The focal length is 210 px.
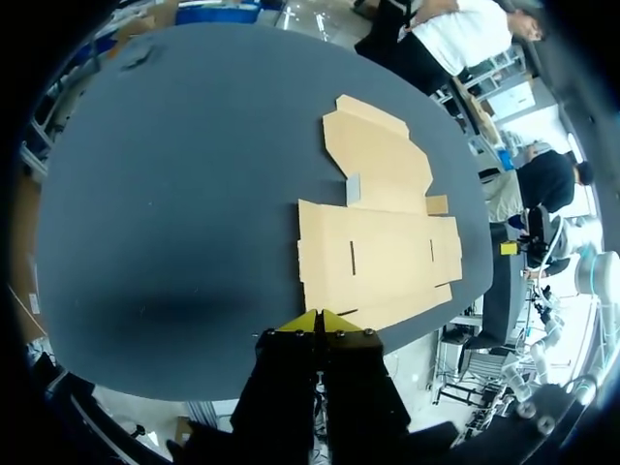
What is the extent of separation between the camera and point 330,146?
279mm

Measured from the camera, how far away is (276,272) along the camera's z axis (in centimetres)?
22.1

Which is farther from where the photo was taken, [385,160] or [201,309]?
[385,160]

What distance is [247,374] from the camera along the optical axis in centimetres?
18.5

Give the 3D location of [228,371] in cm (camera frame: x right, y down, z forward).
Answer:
(-10.1, 14.8, 17.6)

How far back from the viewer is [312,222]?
238 millimetres

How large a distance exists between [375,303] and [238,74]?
418 millimetres

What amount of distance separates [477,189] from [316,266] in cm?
69.4

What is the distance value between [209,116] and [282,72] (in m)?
0.165

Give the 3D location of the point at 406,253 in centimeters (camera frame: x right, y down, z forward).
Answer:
(14.6, 2.4, 31.7)

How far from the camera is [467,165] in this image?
0.552m

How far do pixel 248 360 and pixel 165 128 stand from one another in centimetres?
30.1

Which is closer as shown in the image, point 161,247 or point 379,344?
point 379,344

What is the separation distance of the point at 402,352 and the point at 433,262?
1279 mm

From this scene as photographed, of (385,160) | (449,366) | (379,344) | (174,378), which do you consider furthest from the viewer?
(449,366)

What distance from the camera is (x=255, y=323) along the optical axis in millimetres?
201

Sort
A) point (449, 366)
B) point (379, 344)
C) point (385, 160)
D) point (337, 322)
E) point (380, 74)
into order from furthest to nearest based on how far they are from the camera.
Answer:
point (449, 366) → point (380, 74) → point (385, 160) → point (337, 322) → point (379, 344)

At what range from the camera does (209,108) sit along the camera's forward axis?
205mm

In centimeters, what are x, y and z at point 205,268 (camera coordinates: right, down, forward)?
(-11.6, 3.1, 18.7)

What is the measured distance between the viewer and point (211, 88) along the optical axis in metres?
0.208

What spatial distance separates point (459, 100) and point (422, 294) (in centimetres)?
154.9

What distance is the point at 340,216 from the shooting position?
26.9 cm
